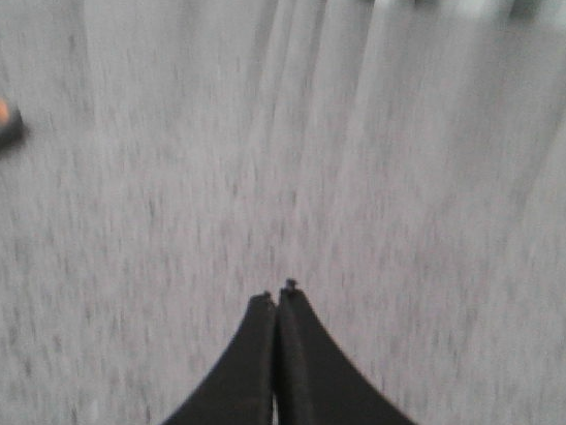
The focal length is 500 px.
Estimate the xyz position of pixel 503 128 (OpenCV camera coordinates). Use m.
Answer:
(0.152, -0.058, 0.350)

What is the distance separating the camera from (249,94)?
1.146 feet

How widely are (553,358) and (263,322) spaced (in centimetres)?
14.0

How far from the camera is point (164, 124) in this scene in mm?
300

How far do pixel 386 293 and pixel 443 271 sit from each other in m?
0.032

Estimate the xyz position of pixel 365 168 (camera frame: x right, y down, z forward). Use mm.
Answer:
(47, -25, 286)

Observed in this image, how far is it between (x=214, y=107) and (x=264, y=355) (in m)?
0.261

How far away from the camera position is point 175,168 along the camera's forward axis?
0.865 ft

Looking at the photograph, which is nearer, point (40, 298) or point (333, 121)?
point (40, 298)

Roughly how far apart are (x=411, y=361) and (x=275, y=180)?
0.119m

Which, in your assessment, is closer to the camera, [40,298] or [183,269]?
[40,298]

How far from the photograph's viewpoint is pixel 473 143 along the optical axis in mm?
327

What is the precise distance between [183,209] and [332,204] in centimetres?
7.3

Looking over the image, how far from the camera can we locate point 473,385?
0.175 meters

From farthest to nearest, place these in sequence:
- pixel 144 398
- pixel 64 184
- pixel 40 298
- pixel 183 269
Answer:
pixel 64 184 → pixel 183 269 → pixel 40 298 → pixel 144 398

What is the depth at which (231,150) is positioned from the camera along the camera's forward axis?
285 millimetres

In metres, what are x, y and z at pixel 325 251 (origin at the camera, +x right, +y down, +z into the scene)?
(0.019, 0.017, 0.223)

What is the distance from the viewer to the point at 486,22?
1.879 feet

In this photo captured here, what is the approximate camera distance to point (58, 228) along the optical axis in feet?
0.707

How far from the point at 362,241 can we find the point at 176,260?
3.29 inches

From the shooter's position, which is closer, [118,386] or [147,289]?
[118,386]

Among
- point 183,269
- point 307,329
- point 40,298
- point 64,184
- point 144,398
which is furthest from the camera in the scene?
point 64,184

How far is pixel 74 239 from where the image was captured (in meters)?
0.211
